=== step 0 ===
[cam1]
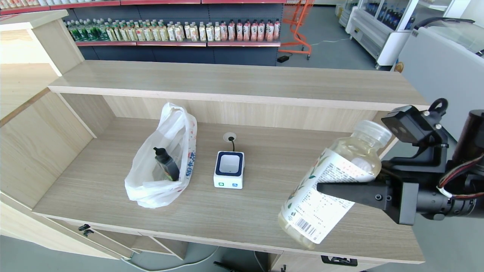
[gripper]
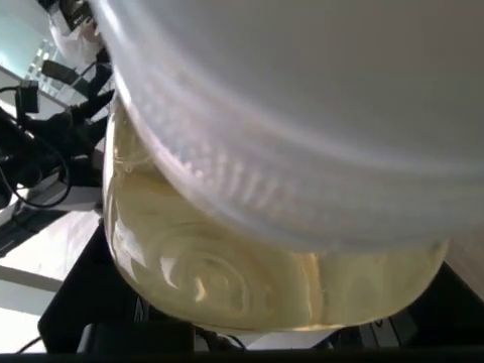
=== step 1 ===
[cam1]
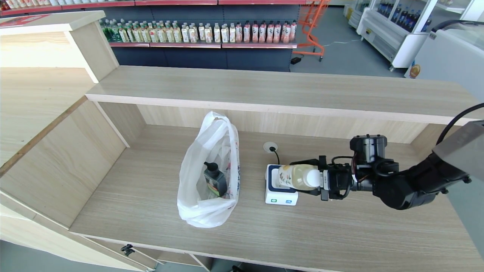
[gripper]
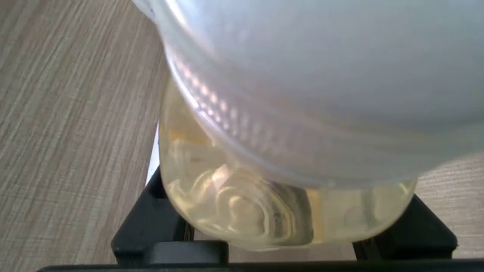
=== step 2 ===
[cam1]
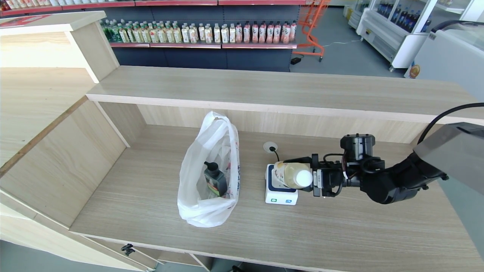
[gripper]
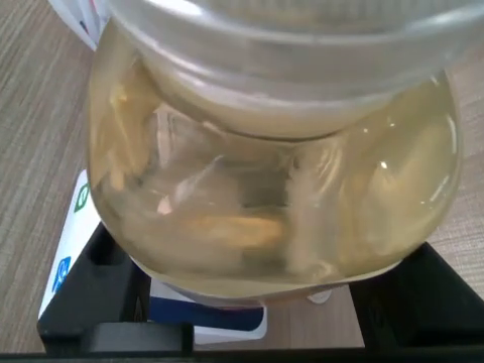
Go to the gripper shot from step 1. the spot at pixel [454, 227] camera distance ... 230 mm
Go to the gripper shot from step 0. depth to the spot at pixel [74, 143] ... 462 mm
